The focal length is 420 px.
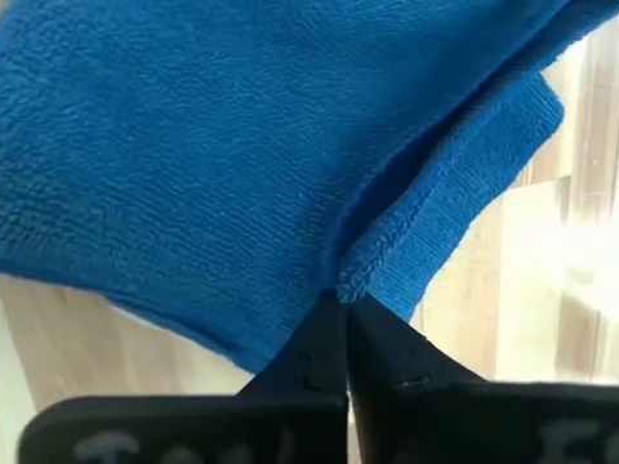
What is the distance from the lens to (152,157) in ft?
0.357

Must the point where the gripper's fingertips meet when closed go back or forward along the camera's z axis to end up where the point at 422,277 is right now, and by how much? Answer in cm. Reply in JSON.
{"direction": "forward", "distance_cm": 4.3}

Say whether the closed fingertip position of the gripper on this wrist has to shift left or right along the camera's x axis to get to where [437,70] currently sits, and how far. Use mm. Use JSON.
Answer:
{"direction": "right", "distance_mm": 35}

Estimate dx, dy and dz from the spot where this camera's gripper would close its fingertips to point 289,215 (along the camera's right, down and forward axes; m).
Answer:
(-0.013, -0.024, 0.019)

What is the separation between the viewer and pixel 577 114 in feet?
0.621

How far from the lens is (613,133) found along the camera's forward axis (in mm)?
204

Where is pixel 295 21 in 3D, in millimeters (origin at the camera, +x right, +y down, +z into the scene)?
(-4, -60, 118)

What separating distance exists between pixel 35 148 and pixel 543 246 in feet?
0.665

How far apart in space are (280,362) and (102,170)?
2.77 inches

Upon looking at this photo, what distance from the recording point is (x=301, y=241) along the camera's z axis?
130 millimetres

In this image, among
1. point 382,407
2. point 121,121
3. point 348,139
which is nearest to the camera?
point 382,407

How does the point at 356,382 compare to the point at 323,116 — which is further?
the point at 323,116

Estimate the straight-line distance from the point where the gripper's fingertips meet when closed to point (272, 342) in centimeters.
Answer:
3.1

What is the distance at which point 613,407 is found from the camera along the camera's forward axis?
0.117 feet

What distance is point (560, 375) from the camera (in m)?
0.226

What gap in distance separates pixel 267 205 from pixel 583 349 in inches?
8.11

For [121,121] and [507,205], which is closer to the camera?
[121,121]

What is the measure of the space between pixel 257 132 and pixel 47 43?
0.055 metres

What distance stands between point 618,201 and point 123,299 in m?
0.236

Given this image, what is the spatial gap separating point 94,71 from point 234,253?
59 millimetres

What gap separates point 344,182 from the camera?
0.433ft

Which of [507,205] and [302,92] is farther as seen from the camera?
[507,205]

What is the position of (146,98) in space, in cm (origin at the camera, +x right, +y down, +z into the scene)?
(-4.2, -3.4, 10.6)

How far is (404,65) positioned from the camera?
134 millimetres

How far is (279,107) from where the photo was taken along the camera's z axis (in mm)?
122

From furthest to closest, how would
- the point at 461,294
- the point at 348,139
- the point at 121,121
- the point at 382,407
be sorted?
the point at 461,294, the point at 348,139, the point at 121,121, the point at 382,407

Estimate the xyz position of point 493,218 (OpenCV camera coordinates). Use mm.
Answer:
(77, -6, 178)
